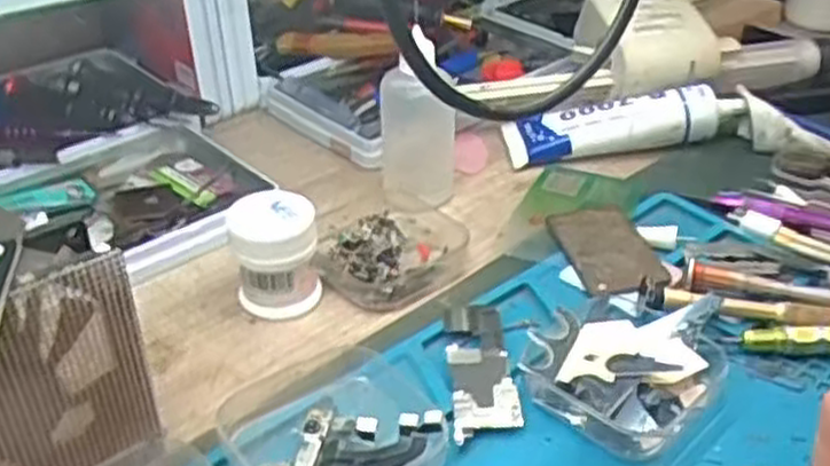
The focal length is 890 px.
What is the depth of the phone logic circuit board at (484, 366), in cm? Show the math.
Endpoints: (468, 304), (489, 430)
Physical size ≈ 4.8 cm
Size in the image = √((489 - 468)² + (430 - 304)²) = 128 px
Distance from the camera = focal length × physical size / size in the image = 890 × 4.8 / 128 = 33.4 cm
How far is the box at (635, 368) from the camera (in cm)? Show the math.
Endpoints: (518, 364), (727, 364)
Physical size ≈ 7.8 cm
Size in the image = 727 - 518 = 209 px
Distance from the camera = focal length × physical size / size in the image = 890 × 7.8 / 209 = 33.2 cm
